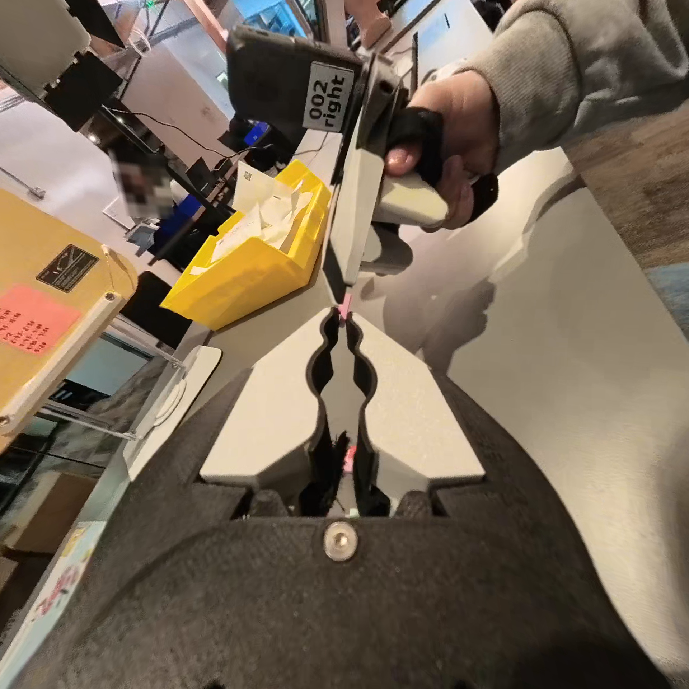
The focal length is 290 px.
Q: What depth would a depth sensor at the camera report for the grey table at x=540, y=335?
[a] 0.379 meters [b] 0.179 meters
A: b
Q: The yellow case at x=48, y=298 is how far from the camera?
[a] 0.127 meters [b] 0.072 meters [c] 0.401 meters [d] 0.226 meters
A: c
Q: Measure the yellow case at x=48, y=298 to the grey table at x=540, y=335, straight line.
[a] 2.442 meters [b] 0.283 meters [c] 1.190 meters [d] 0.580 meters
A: d
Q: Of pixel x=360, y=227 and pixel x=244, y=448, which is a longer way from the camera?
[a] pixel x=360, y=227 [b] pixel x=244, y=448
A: a
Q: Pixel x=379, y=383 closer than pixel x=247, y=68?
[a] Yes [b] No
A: a
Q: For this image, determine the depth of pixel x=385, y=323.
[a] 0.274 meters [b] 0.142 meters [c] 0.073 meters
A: a
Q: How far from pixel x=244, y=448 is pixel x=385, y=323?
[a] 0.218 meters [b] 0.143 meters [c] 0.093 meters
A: a
